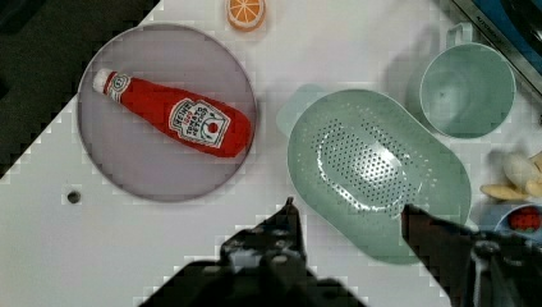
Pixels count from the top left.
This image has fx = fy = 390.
**Pixel (402, 270) — depth, in cm? Tell me briefly.**
Roughly 57.8 centimeters.

**How far away from the viewer does pixel (197, 255) sit, in cm? Tell me briefly.**
Roughly 57.8 centimeters from the viewpoint.

